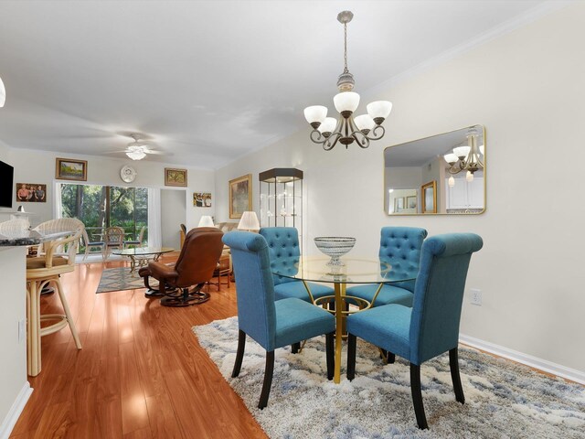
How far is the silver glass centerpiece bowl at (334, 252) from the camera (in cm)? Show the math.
Edge pixels: (314, 241), (356, 241)
Physical size ≈ 33.0 cm
Size in the image = 356 - 314 = 42 px
Focal length ≈ 290 px
Distance = focal length · physical size / size in the image = 290 · 33.0 / 42 = 227.9 cm
